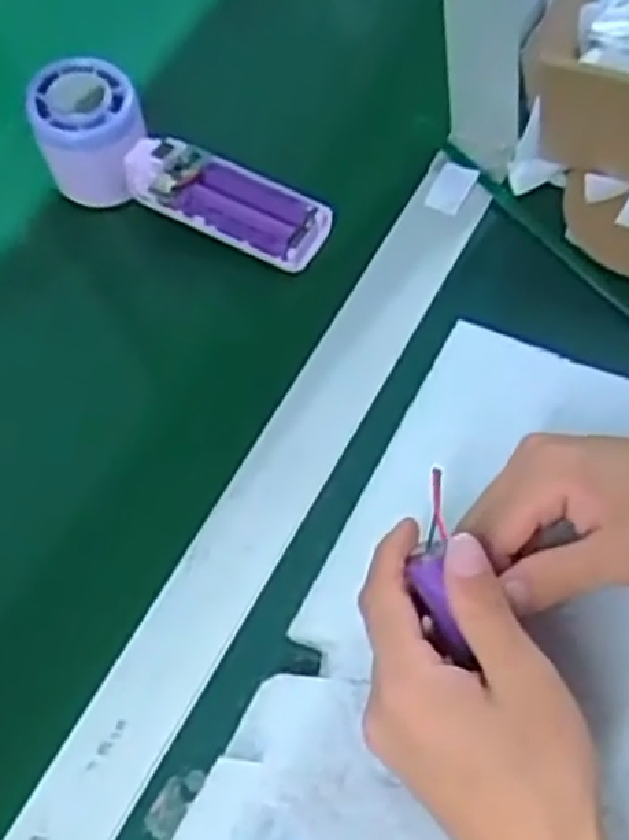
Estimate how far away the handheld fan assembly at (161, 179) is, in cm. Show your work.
Edge pixels: (28, 87), (302, 271)
Physical span ~ 17.7 cm
Apparent span = sqrt((302 - 28)**2 + (271 - 87)**2) = 330 px
Focal length ~ 980 px
Distance = focal length * physical span / apparent span = 980 * 17.7 / 330 = 52.6 cm
